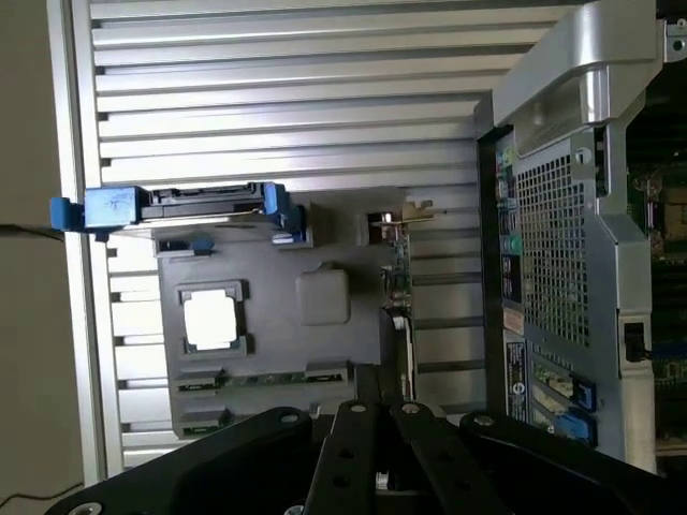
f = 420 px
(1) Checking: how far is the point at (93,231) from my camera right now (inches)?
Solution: 8.9 in
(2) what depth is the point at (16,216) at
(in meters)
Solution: 1.264 m
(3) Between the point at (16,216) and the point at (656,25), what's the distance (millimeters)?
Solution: 1556 mm
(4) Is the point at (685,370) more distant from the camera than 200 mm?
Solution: Yes
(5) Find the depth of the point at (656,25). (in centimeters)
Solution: 20.4 cm
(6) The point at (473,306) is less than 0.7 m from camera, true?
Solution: Yes
